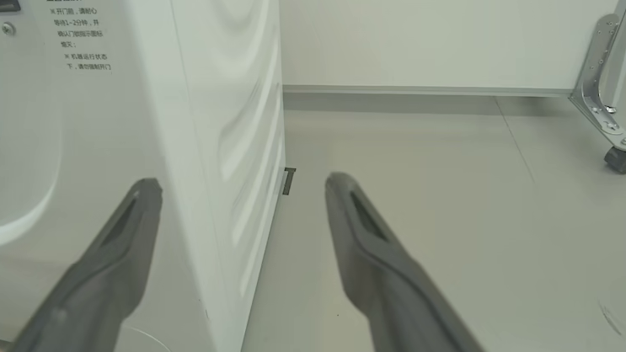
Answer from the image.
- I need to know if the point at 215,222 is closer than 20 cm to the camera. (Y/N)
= N
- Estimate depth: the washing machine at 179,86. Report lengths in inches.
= 10.8
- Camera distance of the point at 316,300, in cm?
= 61.2
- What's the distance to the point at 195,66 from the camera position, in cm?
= 29.9
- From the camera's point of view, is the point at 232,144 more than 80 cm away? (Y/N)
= N
